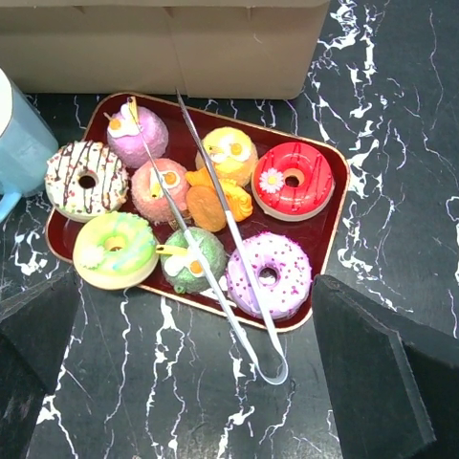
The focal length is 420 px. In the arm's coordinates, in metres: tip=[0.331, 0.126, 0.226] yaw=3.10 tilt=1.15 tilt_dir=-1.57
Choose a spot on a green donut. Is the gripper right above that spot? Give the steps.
Green donut: pixel (115, 257)
Where the gripper would land: (223, 316)
Gap right in the image ≈ -0.083 m
Gap up in the image ≈ 0.045 m
Image right, in the arm's axes = (cos(yaw), sin(yaw)) = (cos(3.10), sin(3.10)) = (-0.999, 0.042)
Image up, in the arm's axes = (-sin(yaw), cos(yaw)) = (-0.042, -0.999)
Move = gap right · image right + gap up · image up = -0.083 · (-0.999, 0.042) + 0.045 · (-0.042, -0.999) = (0.081, -0.048) m
Target = tip + move = (0.331, 0.126) + (0.081, -0.048) = (0.412, 0.078) m
Distance to move = √(0.081² + (-0.048)²) = 0.094 m
Lined up (within 0.02 m)? 0.094 ≥ 0.02, so no
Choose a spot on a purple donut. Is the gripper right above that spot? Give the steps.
Purple donut: pixel (275, 253)
Where the gripper would land: (223, 316)
Gap right in the image ≈ 0.041 m
Gap up in the image ≈ 0.048 m
Image right, in the arm's axes = (cos(yaw), sin(yaw)) = (cos(3.10), sin(3.10)) = (-0.999, 0.042)
Image up, in the arm's axes = (-sin(yaw), cos(yaw)) = (-0.042, -0.999)
Move = gap right · image right + gap up · image up = 0.041 · (-0.999, 0.042) + 0.048 · (-0.042, -0.999) = (-0.043, -0.046) m
Target = tip + move = (0.331, 0.126) + (-0.043, -0.046) = (0.288, 0.080) m
Distance to move = √((-0.043)² + (-0.046)²) = 0.063 m
Lined up (within 0.02 m)? 0.063 ≥ 0.02, so no
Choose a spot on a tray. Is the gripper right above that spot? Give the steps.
Tray: pixel (315, 229)
Where the gripper would land: (223, 316)
Gap right in the image ≈ 0.078 m
Gap up in the image ≈ 0.075 m
Image right, in the arm's axes = (cos(yaw), sin(yaw)) = (cos(3.10), sin(3.10)) = (-0.999, 0.042)
Image up, in the arm's axes = (-sin(yaw), cos(yaw)) = (-0.042, -0.999)
Move = gap right · image right + gap up · image up = 0.078 · (-0.999, 0.042) + 0.075 · (-0.042, -0.999) = (-0.081, -0.072) m
Target = tip + move = (0.331, 0.126) + (-0.081, -0.072) = (0.250, 0.054) m
Distance to move = √((-0.081)² + (-0.072)²) = 0.108 m
Lined up (within 0.02 m)? 0.108 ≥ 0.02, so no
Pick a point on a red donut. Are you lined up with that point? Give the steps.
Red donut: pixel (292, 177)
Where the gripper would land: (223, 316)
Gap right in the image ≈ 0.060 m
Gap up in the image ≈ 0.121 m
Image right, in the arm's axes = (cos(yaw), sin(yaw)) = (cos(3.10), sin(3.10)) = (-0.999, 0.042)
Image up, in the arm's axes = (-sin(yaw), cos(yaw)) = (-0.042, -0.999)
Move = gap right · image right + gap up · image up = 0.060 · (-0.999, 0.042) + 0.121 · (-0.042, -0.999) = (-0.065, -0.118) m
Target = tip + move = (0.331, 0.126) + (-0.065, -0.118) = (0.266, 0.008) m
Distance to move = √((-0.065)² + (-0.118)²) = 0.135 m
Lined up (within 0.02 m)? 0.135 ≥ 0.02, so no
